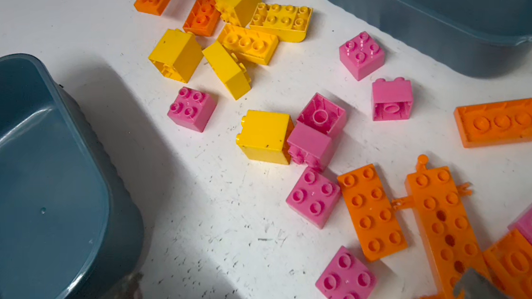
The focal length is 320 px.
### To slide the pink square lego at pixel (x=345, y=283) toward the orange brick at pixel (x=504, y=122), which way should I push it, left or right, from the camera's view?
right

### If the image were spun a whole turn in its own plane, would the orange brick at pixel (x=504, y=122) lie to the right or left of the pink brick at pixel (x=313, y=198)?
right

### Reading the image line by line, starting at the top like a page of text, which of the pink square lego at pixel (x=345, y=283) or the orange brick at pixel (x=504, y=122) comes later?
the pink square lego

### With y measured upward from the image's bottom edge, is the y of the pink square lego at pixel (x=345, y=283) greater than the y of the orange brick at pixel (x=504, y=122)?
no

